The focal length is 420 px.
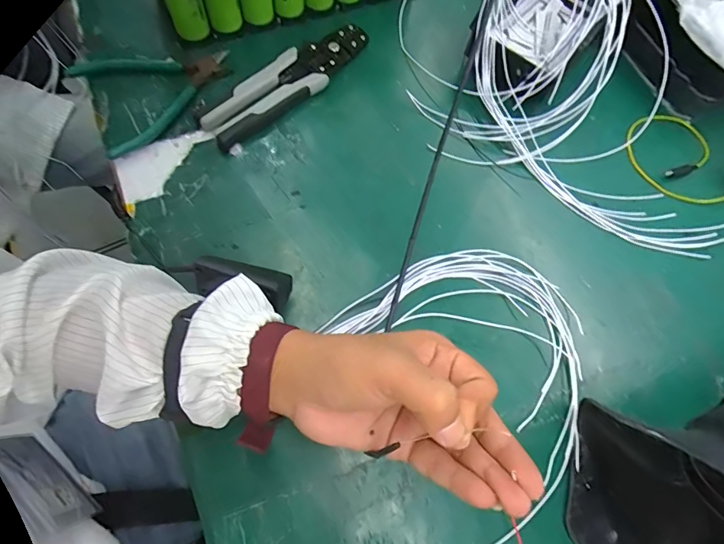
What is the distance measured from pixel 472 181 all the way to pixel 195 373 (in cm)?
29.6

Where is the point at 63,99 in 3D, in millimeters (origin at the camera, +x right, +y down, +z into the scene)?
(-373, -215, 530)

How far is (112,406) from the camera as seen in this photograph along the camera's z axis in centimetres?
26.8

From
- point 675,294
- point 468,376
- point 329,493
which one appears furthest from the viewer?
point 675,294

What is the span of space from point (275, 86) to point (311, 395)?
0.31 m

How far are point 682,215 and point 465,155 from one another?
212mm

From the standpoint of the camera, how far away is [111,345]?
0.859ft

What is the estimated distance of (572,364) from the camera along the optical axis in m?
0.35

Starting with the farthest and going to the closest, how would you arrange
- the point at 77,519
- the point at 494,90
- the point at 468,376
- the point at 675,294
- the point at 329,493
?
the point at 494,90 → the point at 675,294 → the point at 77,519 → the point at 329,493 → the point at 468,376

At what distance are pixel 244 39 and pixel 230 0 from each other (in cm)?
3.5

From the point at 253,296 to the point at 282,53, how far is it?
0.28 m

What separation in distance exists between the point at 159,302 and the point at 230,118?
0.659 ft

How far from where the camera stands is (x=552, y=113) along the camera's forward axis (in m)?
0.41

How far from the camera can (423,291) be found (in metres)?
0.36

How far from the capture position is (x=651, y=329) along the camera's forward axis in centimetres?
37.4

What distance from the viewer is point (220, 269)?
0.31 metres

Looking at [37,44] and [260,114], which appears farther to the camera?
[37,44]

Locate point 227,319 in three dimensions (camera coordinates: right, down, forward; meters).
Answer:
(-0.084, 0.030, 0.264)

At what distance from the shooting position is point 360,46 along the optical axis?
454 mm

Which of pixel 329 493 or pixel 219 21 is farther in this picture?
pixel 219 21

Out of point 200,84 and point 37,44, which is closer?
point 200,84

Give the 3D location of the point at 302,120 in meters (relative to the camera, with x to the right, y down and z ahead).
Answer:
(-0.059, -0.150, 0.419)

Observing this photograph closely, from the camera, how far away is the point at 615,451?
0.32 m
